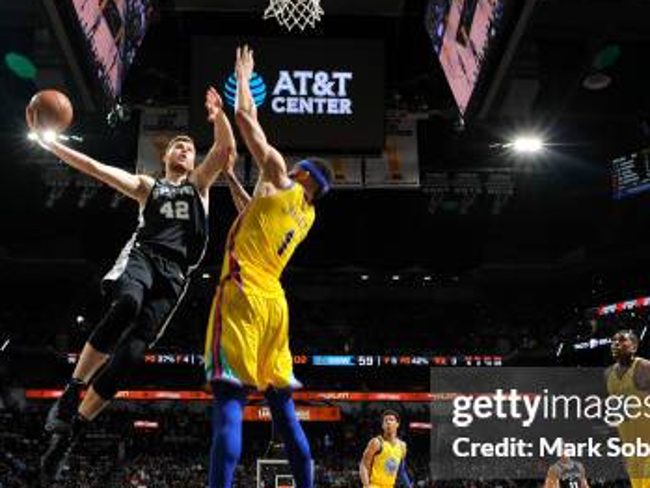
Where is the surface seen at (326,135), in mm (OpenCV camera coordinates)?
(26, -1495, 11547)

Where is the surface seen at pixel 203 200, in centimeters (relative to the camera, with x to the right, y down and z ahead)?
(-83, -30, 571)

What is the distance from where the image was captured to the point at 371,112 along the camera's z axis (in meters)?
11.7

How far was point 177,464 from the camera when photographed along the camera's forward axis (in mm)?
29188

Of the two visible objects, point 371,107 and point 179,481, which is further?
point 179,481

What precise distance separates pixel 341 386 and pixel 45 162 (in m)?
16.4

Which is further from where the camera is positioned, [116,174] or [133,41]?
[133,41]

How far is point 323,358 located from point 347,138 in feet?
66.0

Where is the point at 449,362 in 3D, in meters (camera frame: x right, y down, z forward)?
(4.65, 4.41, 30.64)

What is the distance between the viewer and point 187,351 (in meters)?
30.9

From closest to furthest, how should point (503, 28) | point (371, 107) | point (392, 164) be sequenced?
point (503, 28), point (371, 107), point (392, 164)

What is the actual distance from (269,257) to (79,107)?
677 centimetres

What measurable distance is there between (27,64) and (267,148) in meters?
12.1

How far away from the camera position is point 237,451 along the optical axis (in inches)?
178

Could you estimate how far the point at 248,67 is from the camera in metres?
4.92

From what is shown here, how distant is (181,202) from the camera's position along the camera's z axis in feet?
18.0

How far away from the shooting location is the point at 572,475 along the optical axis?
11.7m

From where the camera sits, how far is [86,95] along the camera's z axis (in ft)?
34.0

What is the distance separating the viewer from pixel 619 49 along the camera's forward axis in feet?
48.3

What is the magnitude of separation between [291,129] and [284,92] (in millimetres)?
534

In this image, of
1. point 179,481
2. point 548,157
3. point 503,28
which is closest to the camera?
point 503,28

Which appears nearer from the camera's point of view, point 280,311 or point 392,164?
point 280,311

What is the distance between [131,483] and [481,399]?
12.7 metres
